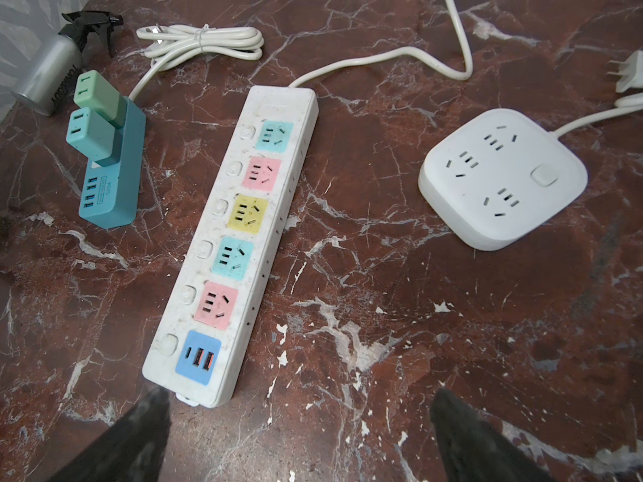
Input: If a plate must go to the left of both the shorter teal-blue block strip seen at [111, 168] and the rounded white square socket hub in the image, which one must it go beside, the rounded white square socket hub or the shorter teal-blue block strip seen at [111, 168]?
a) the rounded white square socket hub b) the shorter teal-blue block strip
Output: b
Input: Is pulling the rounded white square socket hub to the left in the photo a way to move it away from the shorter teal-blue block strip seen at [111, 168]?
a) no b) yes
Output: a
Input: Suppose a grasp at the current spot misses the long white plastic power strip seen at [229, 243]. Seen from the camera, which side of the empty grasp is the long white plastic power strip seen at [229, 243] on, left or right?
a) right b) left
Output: b
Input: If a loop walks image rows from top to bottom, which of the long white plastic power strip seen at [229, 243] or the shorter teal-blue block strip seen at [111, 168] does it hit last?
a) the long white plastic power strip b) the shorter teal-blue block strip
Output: a
